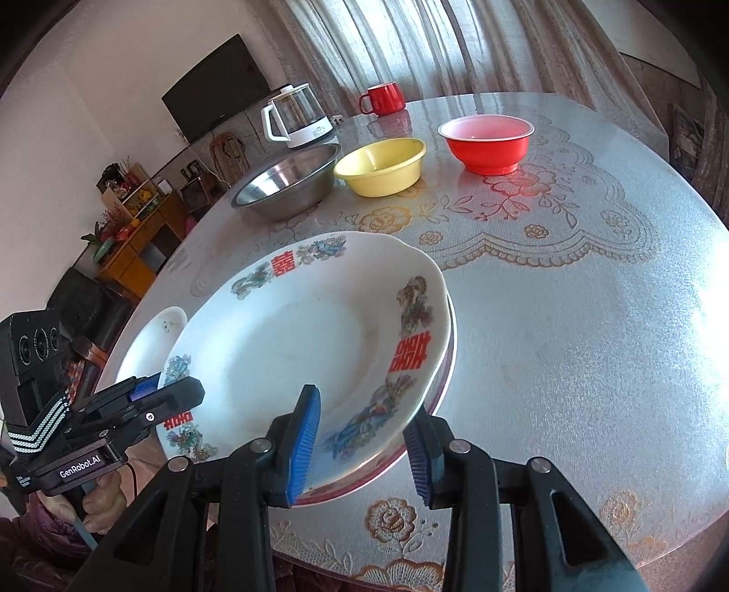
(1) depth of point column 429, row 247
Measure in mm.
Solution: The depth is 223 mm.
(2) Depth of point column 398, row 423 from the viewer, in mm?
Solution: Somewhere near 95 mm.
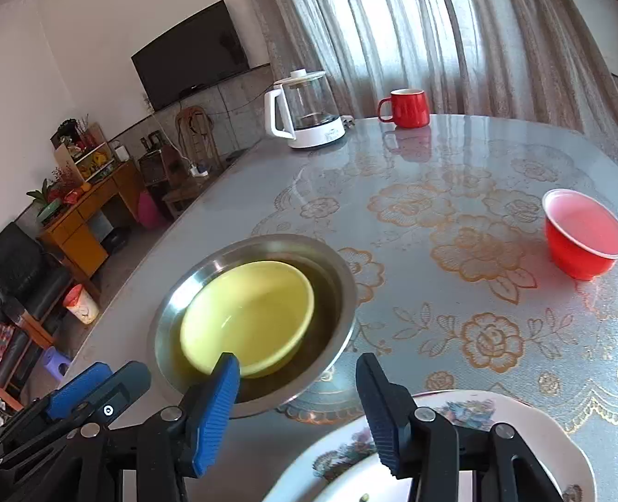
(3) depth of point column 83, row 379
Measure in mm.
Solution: The depth is 129 mm.
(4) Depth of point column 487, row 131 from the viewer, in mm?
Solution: Somewhere near 513 mm.
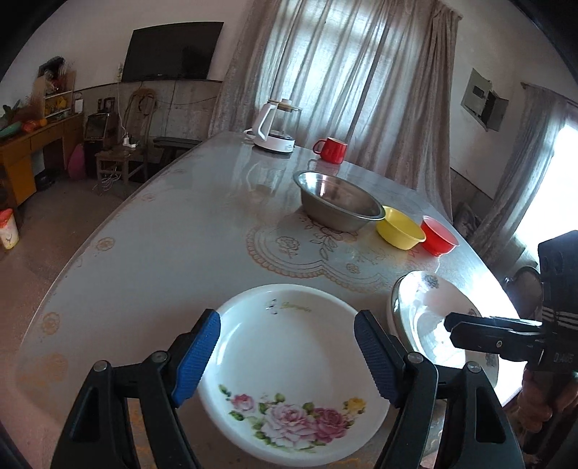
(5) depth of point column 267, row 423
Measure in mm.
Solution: The depth is 117 mm.
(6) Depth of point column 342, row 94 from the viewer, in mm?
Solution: Somewhere near 1472 mm.
